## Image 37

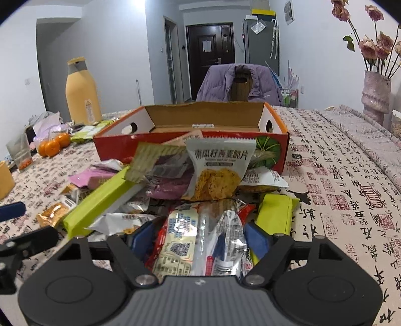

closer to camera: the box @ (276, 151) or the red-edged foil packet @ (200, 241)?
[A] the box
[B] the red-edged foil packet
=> B
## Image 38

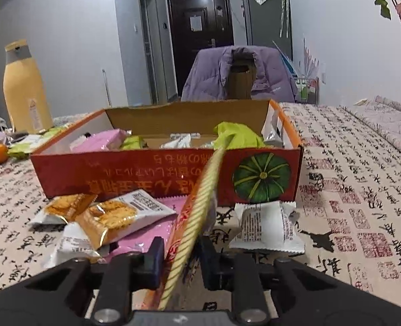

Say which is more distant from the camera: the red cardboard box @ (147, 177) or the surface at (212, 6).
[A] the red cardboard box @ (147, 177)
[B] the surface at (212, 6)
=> B
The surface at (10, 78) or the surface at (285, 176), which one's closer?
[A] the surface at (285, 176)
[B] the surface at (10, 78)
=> A
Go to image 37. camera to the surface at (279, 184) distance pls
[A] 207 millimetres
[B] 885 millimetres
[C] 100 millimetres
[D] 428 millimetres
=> A
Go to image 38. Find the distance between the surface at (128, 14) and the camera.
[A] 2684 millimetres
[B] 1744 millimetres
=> A
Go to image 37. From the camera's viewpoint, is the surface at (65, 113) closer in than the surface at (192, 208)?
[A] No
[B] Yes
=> A
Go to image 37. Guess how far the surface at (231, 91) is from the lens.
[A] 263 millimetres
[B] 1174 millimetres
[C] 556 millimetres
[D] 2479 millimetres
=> B
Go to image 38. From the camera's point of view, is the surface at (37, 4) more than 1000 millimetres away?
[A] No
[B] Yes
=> B
